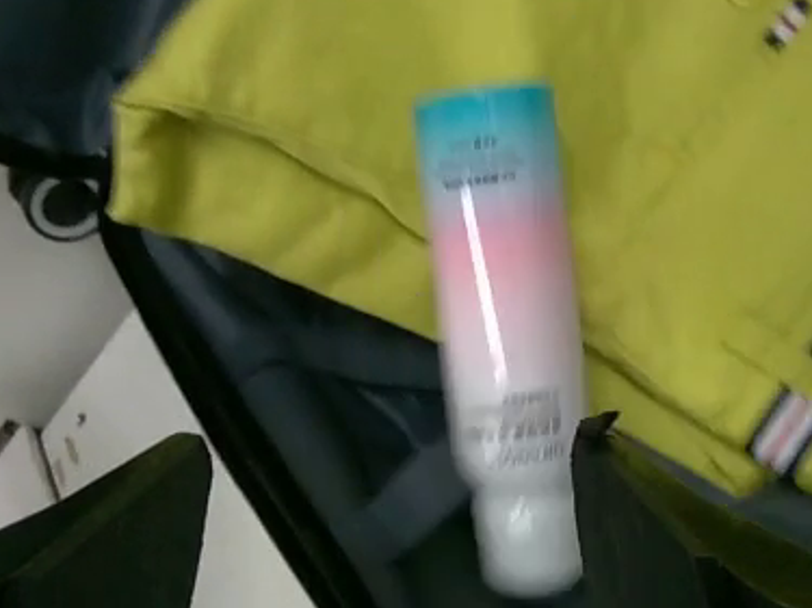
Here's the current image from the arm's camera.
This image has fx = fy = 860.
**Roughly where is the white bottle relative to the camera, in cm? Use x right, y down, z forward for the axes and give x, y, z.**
(2.3, -5.8, 27.5)

